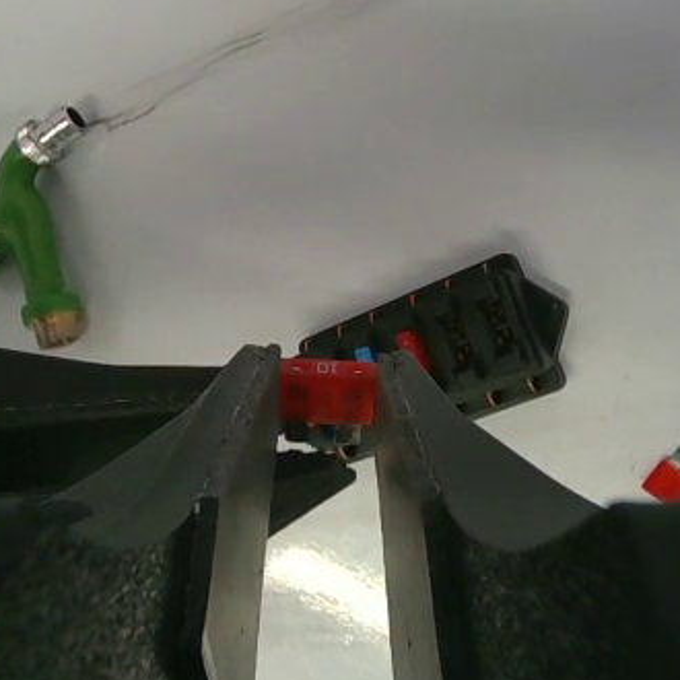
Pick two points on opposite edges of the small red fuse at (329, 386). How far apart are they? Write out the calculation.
True size ≈ 1.2 cm
Edge pixels: (329, 359), (329, 425)
Size in pixels = 425 − 359 = 66 px
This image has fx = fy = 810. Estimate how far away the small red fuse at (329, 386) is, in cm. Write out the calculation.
Distance = focal length × true size ÷ size in pixels = 810 × 1.2 ÷ 66 = 14.7 cm
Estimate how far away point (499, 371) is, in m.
0.269
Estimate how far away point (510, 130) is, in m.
0.301
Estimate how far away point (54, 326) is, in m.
0.373
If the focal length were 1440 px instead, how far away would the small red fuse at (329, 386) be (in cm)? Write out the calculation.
Distance = focal length × true size ÷ size in pixels = 1440 × 1.2 ÷ 66 = 26.2 cm
